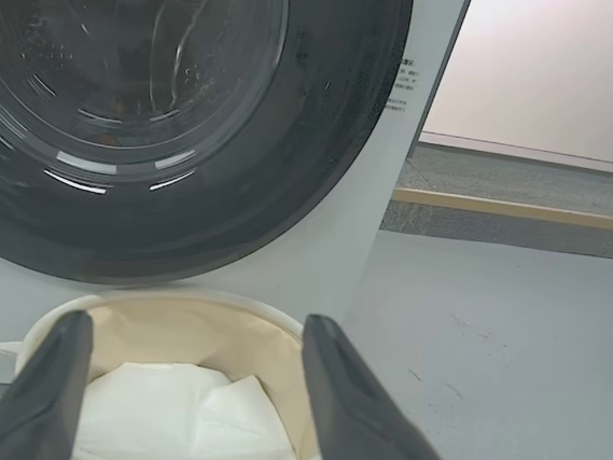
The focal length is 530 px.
The estimated distance from the surface at x=143, y=117 to the surface at x=77, y=198 is 0.102 metres.
The z-distance from the camera to the surface at x=121, y=24 is 0.466 metres.
In this image, the depth of the surface at x=124, y=338 is roughly 0.567 metres.
Along the camera's viewing axis, the surface at x=518, y=87 is 1.671 metres out.
